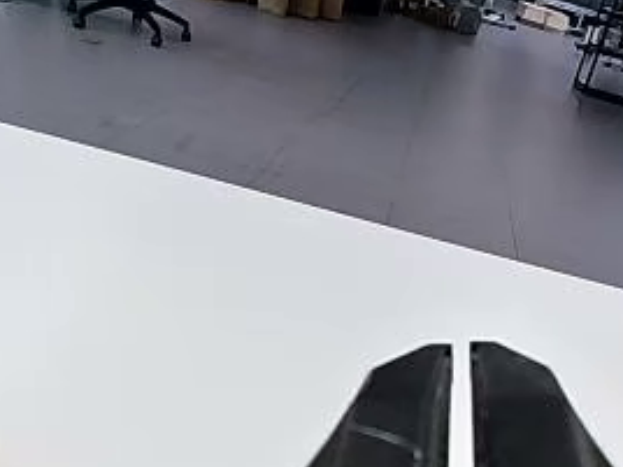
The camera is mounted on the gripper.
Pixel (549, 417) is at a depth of 67 millimeters.
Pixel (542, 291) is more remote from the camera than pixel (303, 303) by 66 millimeters.
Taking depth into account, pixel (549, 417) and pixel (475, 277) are 359 millimeters apart.
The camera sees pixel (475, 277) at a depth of 418 millimeters.
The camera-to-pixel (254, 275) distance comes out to 369 millimeters.
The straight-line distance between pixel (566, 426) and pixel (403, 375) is 20 millimeters.
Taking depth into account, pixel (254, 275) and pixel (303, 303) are 31 millimeters apart.
